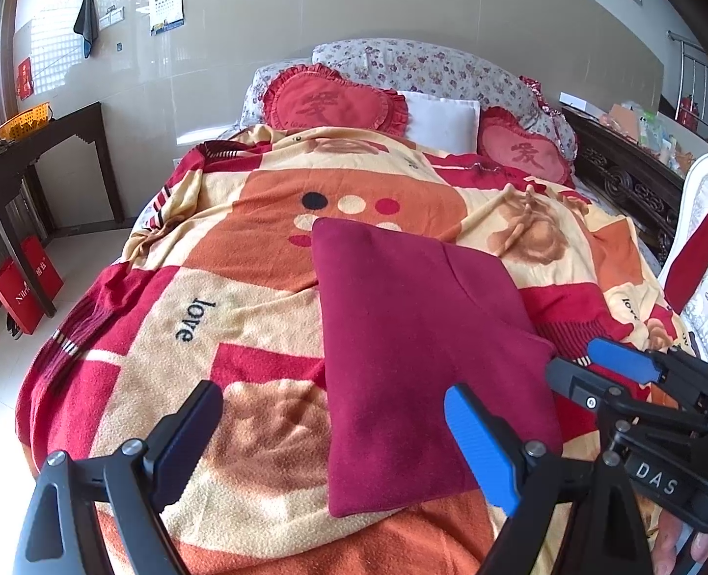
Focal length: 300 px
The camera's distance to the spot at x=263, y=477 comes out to 16.7 centimetres.
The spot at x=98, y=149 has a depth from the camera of 107.9 centimetres.
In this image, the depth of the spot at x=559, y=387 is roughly 12.7 centimetres.
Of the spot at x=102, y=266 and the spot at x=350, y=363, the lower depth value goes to the spot at x=350, y=363.
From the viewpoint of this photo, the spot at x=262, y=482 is 16.5 centimetres away.
